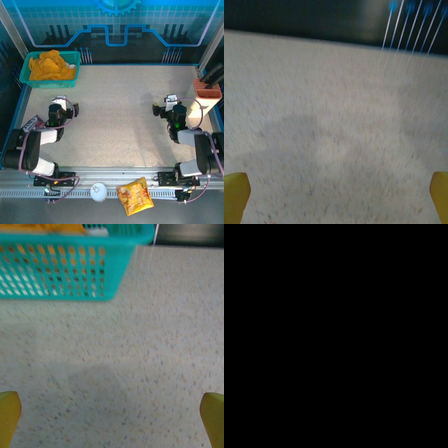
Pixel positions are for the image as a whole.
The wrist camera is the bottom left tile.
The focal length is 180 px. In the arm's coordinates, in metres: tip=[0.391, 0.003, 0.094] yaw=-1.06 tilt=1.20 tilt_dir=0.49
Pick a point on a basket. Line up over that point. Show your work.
Basket: at (46, 270)
Where the gripper would land: (104, 439)
Gap right in the image ≈ -0.073 m
Gap up in the image ≈ 0.161 m
Image right, in the arm's axes = (cos(yaw), sin(yaw)) = (cos(-1.06), sin(-1.06)) = (0.489, -0.872)
Image up, in the arm's axes = (-sin(yaw), cos(yaw)) = (0.872, 0.489)
Move = gap right × image right + gap up × image up = -0.073 × (0.489, -0.872) + 0.161 × (0.872, 0.489) = (0.105, 0.142) m
New position = tip + move = (0.391, 0.003) + (0.105, 0.142) = (0.496, 0.145) m
Distance to move = √(0.105² + 0.142²) = 0.177 m
Already lined up (within 0.02 m)? 0.177 ≥ 0.02, so no
